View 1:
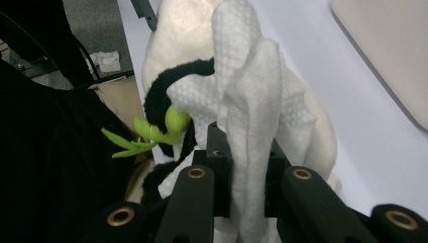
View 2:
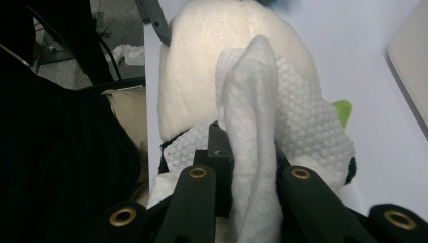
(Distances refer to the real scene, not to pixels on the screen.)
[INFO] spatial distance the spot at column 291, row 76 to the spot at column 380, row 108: 8 in.
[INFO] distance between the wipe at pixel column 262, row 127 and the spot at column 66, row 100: 15 in.
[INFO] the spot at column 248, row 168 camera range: 3 in.
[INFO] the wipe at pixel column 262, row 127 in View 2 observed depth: 3 in.
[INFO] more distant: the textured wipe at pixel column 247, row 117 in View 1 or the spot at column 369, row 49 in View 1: The spot at column 369, row 49 in View 1.
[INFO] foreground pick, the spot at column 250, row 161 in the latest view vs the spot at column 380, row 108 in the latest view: The spot at column 250, row 161 in the latest view.
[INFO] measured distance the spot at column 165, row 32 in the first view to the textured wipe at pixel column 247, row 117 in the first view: 5 in.
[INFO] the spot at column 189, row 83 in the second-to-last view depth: 4 in.
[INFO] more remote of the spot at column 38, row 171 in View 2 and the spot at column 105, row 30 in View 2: The spot at column 105, row 30 in View 2.
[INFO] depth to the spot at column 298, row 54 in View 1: 12 in.
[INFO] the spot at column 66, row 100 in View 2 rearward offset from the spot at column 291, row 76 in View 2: 10 in.
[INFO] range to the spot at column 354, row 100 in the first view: 10 in.
